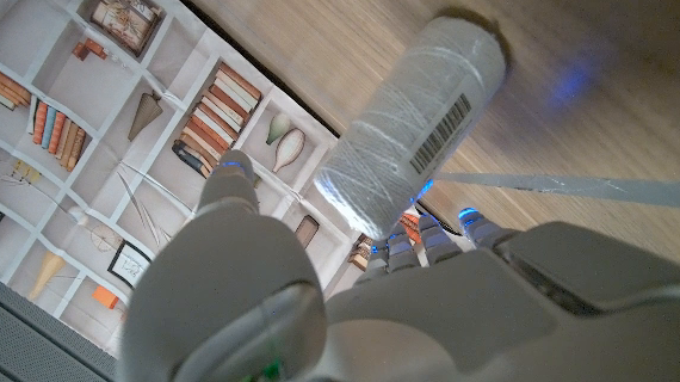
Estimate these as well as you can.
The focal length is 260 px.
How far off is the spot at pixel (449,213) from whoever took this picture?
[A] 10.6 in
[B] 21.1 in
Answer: [B] 21.1 in
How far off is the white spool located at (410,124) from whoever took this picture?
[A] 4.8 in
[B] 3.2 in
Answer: [A] 4.8 in
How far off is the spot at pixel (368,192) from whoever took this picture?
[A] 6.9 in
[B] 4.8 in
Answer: [B] 4.8 in
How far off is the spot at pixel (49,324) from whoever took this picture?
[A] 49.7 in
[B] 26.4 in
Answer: [A] 49.7 in
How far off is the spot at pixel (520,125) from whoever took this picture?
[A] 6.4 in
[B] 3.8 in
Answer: [A] 6.4 in
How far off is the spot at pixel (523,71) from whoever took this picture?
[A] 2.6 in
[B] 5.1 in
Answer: [B] 5.1 in
